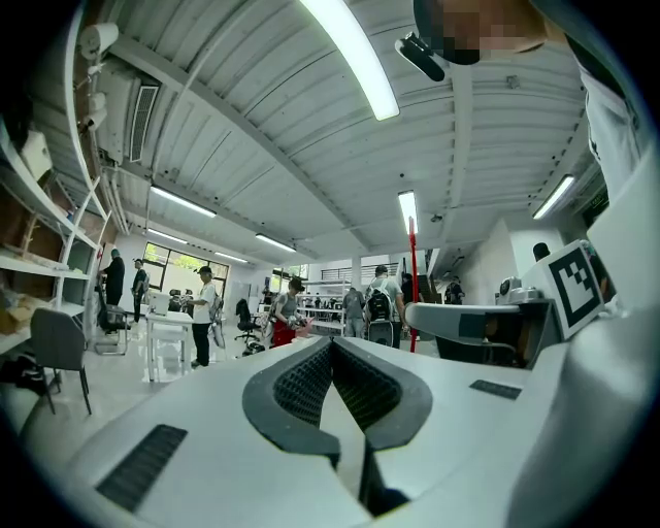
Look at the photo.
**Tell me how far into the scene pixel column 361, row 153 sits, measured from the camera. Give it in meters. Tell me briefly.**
Somewhere near 1.83 m.

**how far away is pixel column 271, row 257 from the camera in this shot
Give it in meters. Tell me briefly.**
Pixel column 271, row 257 sits about 5.61 m away.

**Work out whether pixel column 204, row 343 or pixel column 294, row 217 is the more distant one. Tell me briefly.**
Pixel column 294, row 217 is further.

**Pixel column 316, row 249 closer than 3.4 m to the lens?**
no

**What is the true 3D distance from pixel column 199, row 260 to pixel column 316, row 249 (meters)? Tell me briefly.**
4.36 m

